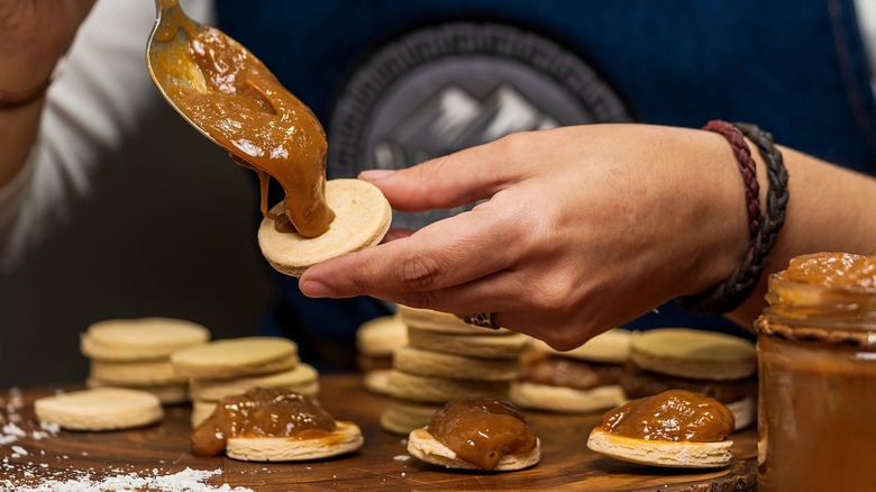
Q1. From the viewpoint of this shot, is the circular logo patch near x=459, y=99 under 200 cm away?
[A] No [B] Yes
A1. B

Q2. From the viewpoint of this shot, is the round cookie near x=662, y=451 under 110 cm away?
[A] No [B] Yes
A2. B

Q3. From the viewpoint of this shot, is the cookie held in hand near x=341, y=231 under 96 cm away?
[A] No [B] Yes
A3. B

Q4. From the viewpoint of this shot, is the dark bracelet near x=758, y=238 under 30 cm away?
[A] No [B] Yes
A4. A

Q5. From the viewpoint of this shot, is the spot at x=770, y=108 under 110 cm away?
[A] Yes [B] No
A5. A

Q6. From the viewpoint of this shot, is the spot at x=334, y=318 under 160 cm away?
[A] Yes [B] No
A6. A

